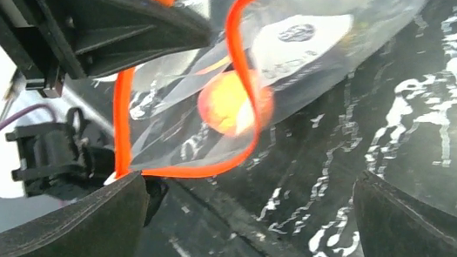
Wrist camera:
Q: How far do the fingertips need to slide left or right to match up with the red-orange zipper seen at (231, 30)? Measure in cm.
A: Left: 0.8 centimetres.
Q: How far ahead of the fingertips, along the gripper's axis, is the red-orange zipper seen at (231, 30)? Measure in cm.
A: About 7.1 centimetres.
